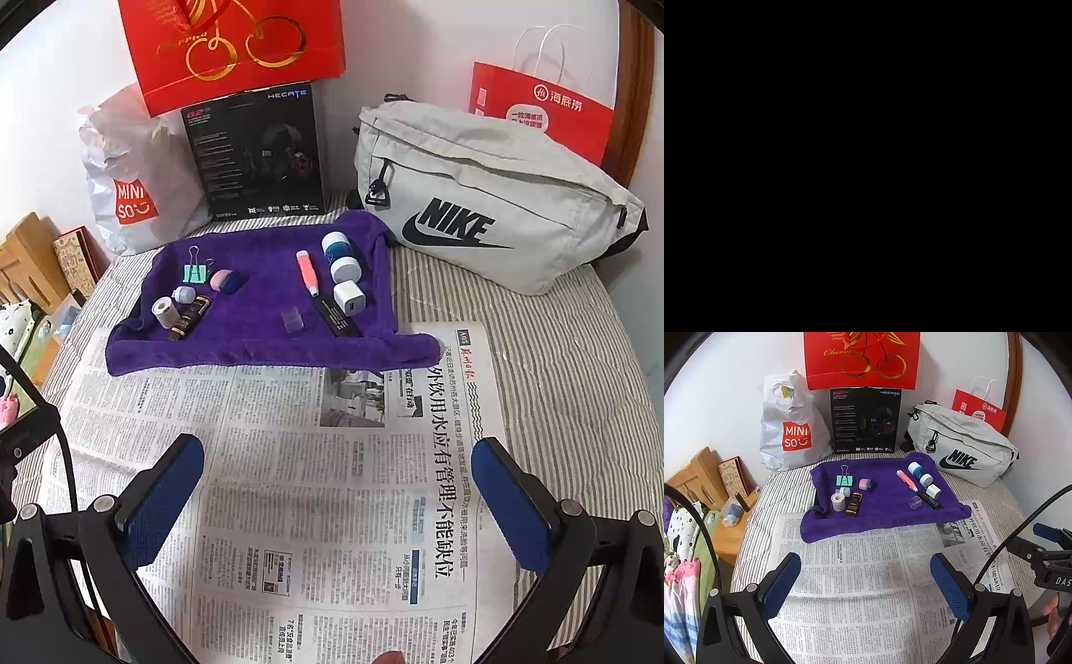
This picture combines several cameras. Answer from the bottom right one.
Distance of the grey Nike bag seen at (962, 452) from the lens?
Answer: 0.382 m
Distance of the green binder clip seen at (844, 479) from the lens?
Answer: 0.398 m
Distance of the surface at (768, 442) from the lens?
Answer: 0.374 m
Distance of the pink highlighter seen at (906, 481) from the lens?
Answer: 0.405 m
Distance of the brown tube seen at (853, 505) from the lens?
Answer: 0.347 m
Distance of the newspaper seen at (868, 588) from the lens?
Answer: 0.243 m
